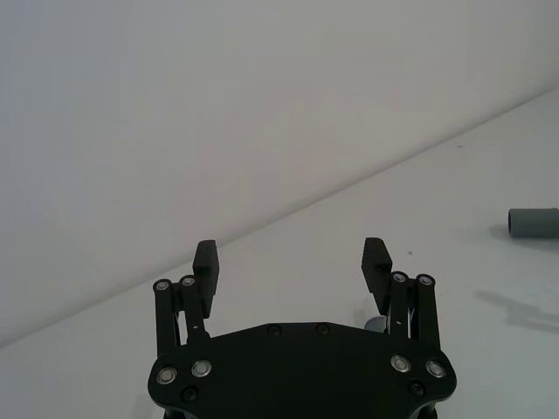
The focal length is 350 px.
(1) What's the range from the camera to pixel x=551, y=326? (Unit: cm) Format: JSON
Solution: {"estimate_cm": 26.2}
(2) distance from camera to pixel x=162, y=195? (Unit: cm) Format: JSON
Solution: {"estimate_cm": 36.7}
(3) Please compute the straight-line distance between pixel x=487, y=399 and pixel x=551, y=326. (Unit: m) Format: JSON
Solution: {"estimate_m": 0.090}
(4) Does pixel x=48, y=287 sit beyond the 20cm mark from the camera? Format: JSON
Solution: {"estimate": true}
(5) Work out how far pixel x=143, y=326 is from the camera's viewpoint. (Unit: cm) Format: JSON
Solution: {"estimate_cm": 31.5}
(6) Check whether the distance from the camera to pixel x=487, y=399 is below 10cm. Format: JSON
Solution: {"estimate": false}
